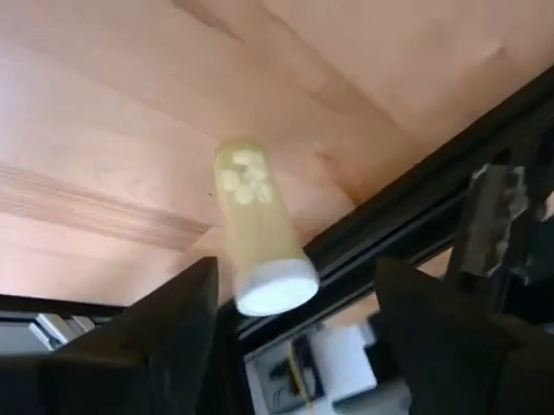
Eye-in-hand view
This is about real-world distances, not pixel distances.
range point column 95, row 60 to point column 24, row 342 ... 20 centimetres
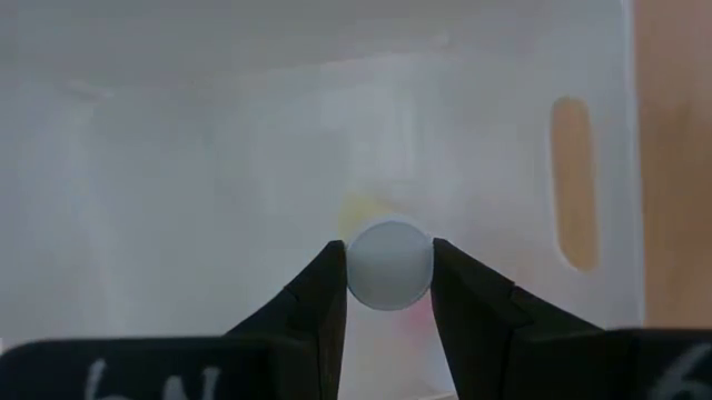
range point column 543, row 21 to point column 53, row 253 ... 25 centimetres
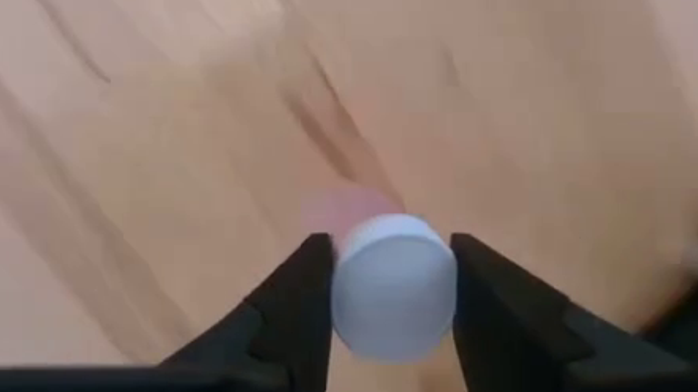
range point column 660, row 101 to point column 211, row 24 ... 20 centimetres
